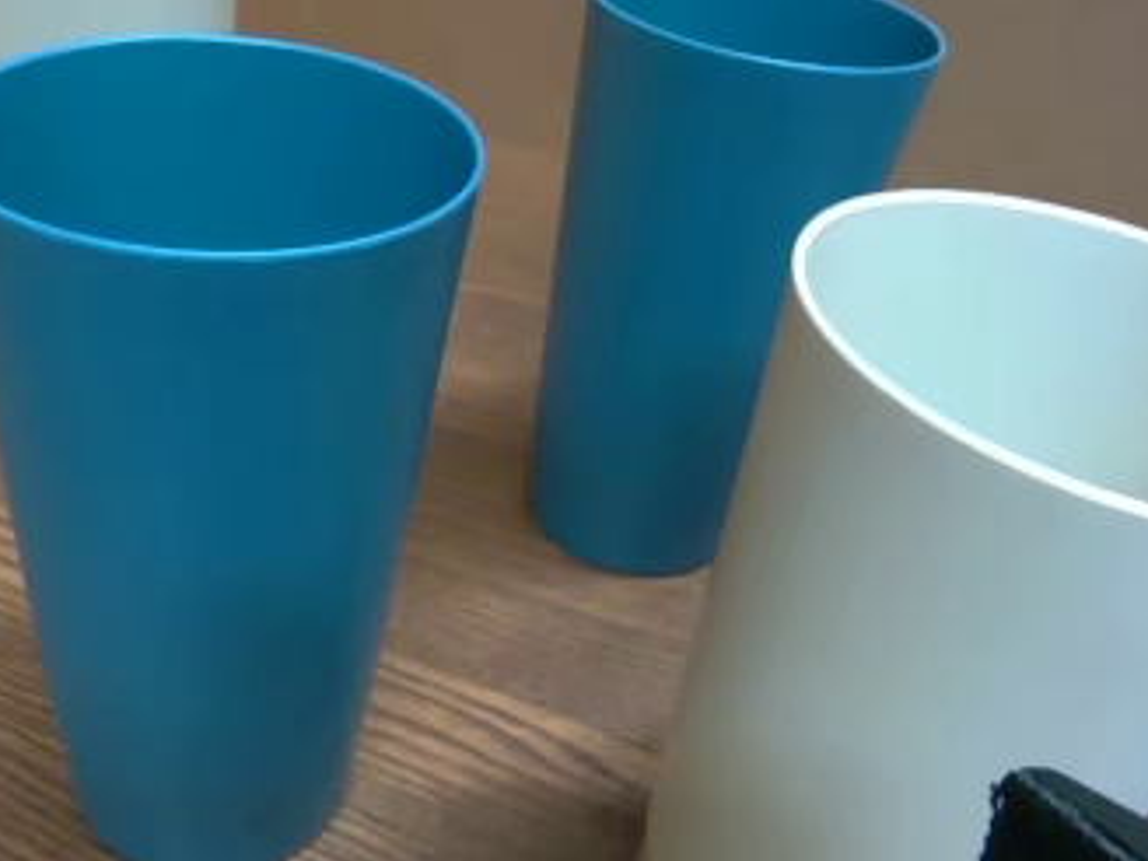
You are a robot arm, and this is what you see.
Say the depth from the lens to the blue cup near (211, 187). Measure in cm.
~23.6 cm.
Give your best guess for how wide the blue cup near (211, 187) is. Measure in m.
~0.074 m.
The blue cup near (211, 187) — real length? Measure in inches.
~6.5 in.
